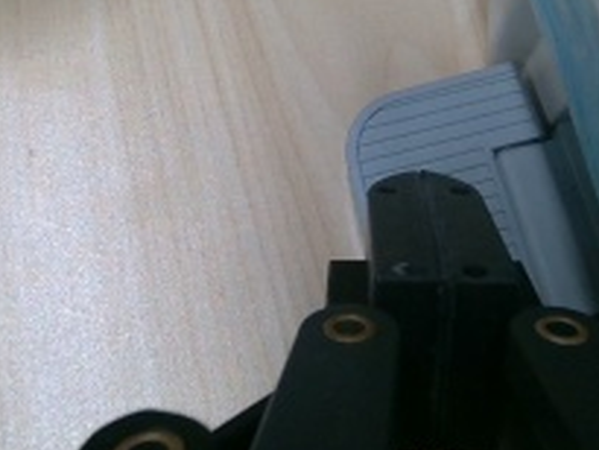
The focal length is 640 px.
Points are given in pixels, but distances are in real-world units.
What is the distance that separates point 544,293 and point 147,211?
0.243 ft

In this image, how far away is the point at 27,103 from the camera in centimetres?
13.1

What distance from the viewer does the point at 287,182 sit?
127 millimetres

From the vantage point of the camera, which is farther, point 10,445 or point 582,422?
point 10,445

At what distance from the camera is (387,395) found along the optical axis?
5.9cm

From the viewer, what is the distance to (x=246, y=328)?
0.120 m

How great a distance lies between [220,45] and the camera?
13.6 cm

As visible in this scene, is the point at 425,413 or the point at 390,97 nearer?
the point at 425,413

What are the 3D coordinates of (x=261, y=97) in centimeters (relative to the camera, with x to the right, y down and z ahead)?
(-0.8, -2.7, 13.2)

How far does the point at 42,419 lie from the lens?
115mm

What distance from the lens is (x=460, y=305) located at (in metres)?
0.072

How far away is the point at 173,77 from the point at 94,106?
0.055 ft

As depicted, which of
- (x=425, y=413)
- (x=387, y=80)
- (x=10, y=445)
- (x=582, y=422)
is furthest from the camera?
(x=387, y=80)

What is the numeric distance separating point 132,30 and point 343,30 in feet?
0.148

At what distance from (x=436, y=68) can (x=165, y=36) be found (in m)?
0.059

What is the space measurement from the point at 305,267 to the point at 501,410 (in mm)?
55

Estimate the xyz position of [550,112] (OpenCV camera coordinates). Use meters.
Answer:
(0.047, -0.021, 0.113)

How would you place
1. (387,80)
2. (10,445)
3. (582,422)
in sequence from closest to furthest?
(582,422) → (10,445) → (387,80)

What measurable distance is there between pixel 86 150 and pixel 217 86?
0.029 metres

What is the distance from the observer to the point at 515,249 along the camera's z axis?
0.353 feet

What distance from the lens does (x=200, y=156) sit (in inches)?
5.06

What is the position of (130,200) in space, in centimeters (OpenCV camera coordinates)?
(-3.2, -0.5, 12.6)

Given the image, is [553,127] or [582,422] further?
[553,127]
